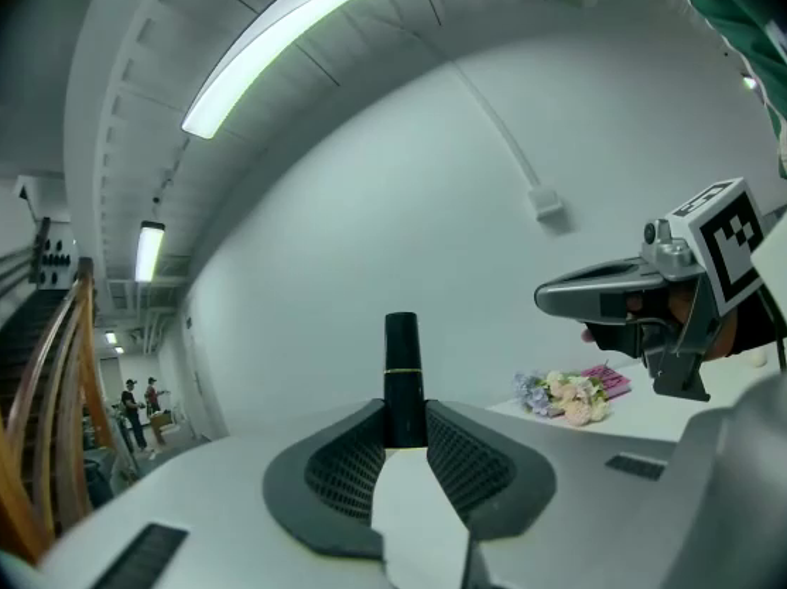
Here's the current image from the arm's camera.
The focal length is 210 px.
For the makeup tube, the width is 0.02 metres.
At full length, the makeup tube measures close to 0.07 metres.
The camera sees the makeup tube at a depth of 0.11 metres.
